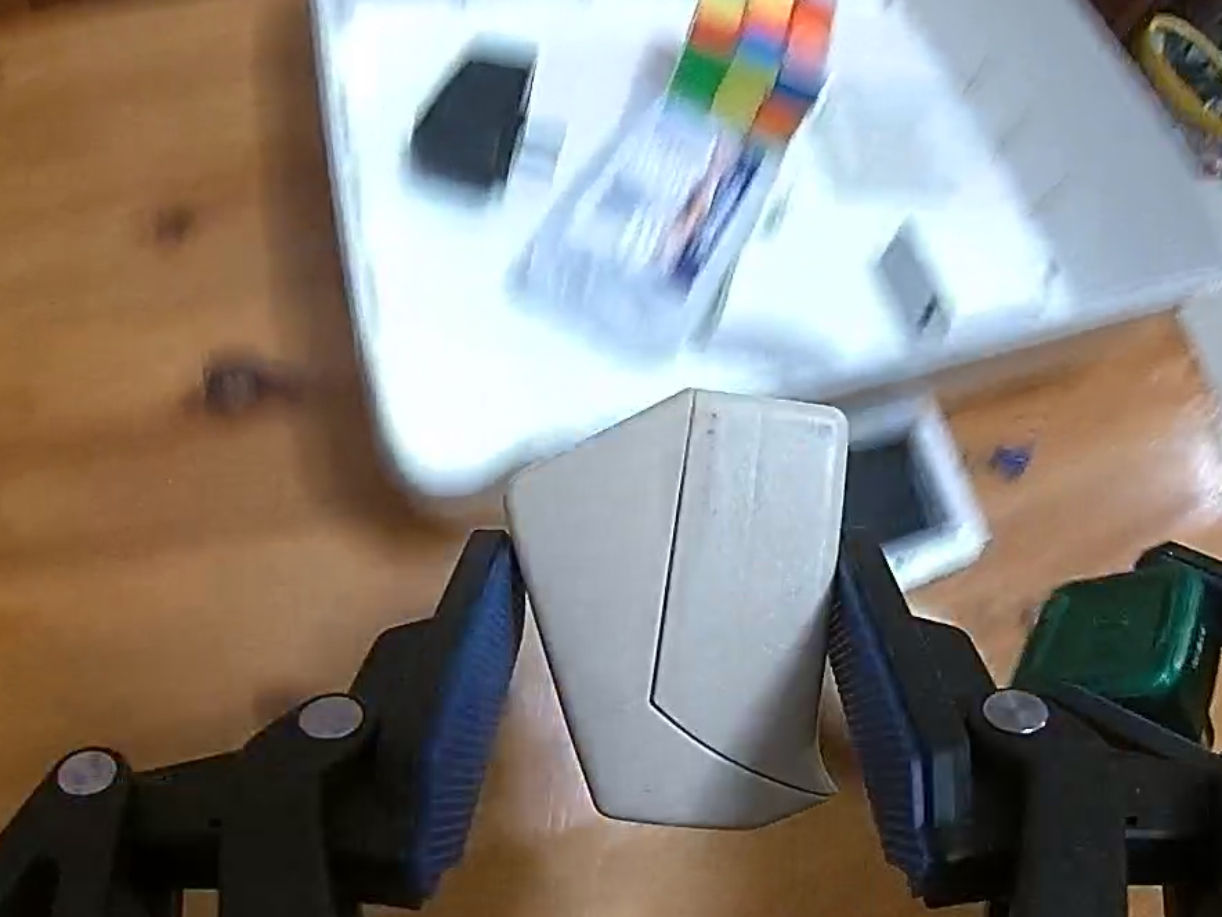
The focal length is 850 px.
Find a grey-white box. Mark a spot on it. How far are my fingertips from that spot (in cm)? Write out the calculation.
Where the fingertips would meet: at (663, 558), depth ≈ 13.1 cm
Grey-white box: at (683, 609), depth ≈ 10.5 cm
Forward = object depth - fingertip depth = 10.5 - 13.1 = -2.6 cm
Right of the fingertips ≈ 0.3 cm
Down from the fingertips ≈ 0.0 cm
Distance = √(forward² + right² + down²) = √((-2.6)² + 0.3² + 0.0²) = 2.6 cm
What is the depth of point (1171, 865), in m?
0.060
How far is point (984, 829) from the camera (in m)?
0.064
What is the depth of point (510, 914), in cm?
19.4
